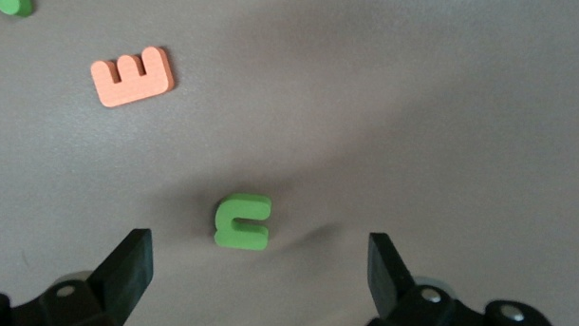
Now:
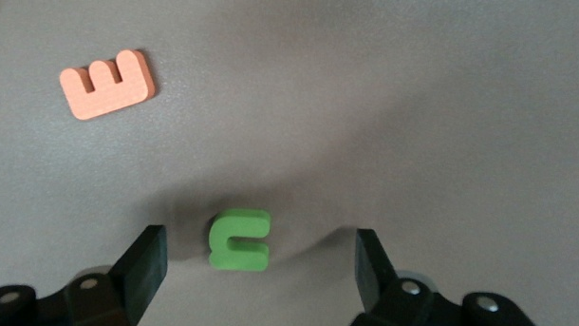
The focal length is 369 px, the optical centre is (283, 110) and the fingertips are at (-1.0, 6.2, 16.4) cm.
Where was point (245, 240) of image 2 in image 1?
[247, 222]
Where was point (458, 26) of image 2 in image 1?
[447, 39]
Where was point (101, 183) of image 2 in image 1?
[120, 165]
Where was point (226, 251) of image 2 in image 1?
[230, 231]
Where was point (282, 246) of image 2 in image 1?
[280, 229]
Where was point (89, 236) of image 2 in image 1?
[107, 212]
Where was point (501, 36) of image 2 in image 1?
[486, 50]
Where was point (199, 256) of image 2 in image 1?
[206, 234]
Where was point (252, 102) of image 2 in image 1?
[260, 98]
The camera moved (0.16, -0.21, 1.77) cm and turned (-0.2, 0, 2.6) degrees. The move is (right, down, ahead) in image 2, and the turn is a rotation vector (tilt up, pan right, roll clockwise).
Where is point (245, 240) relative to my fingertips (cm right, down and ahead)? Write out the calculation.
Match in image 1: (247, 222)
Lens distortion: small
Corrected for the turn = (247, 222) rotated by (0.2, 0, -2.6) degrees = (252, 222)
Disparity in y = 222 − 240 = -18 px
Pixels from centre = 222 − 110 = 112 px
Depth = (focal length × move down − pixels from centre × move ahead) / disparity = (369 × (-0.21) − 112 × 1.77) / (-18) = (-77.49 − 198.24) / (-18) = -275.73 / (-18) = 15.3 cm
Right of the camera = (x − centre x) × depth / focal length = (245 − 283) × 15.3 / 369 = -1.6 cm
Down from the camera = (y − centre y) × depth / focal length = (240 − 110) × 15.3 / 369 = 5.4 cm
Offset = (right, down, depth) − fingertips = (-1.6, 5.4, 15.3) − (-1.0, 6.2, 16.4) = (-0.6, -0.8, -1.1) cm
Between the fingers? yes
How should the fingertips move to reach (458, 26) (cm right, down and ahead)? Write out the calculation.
Match in image 1: (447, 39)
Lens distortion: small, but there's too little parallax to triangulate reliably
Depth ≈ 14.5 cm
Right of the camera = (x − centre x) × depth / focal length = (458 − 283) × 14.5 / 369 = 6.9 cm
Down from the camera = (y − centre y) × depth / focal length = (26 − 110) × 14.5 / 369 = -3.3 cm
Offset = (right, down, depth) − fingertips = (6.9, -3.3, 14.5) − (-1.0, 6.2, 16.4) = (7.9, -9.5, -1.9) cm
Between the fingers? no
